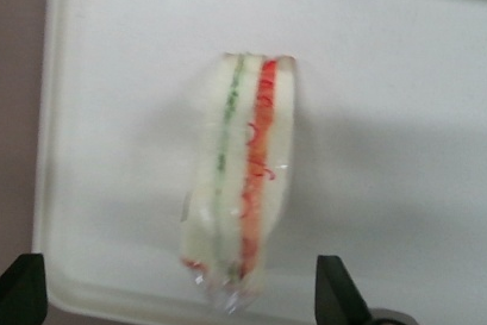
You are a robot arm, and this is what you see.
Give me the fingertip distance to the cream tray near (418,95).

206 mm

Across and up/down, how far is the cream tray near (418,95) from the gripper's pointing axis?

right: 142 mm; up: 41 mm

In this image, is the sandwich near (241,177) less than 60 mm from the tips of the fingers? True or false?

false

